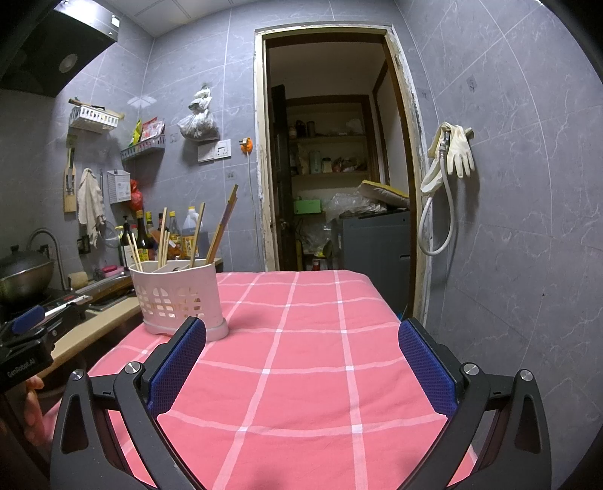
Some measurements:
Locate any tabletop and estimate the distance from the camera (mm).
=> 302,358, 296 mm
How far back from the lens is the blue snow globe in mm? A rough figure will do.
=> Can't see any blue snow globe
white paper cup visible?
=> Nope
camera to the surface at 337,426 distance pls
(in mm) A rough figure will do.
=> Approximately 171 mm
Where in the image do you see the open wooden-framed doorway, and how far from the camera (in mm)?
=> 332,151, 2158 mm
